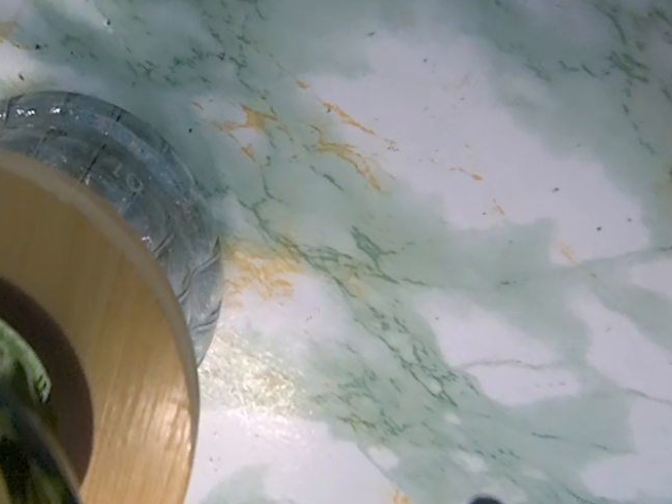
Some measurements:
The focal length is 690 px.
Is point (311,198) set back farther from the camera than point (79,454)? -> yes
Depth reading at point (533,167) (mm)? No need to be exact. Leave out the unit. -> 240
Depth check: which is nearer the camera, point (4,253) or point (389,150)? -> point (4,253)
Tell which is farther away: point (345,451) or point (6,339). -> point (345,451)
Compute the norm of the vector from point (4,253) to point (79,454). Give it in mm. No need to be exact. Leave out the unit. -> 41
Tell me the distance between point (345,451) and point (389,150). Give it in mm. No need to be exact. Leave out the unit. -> 101
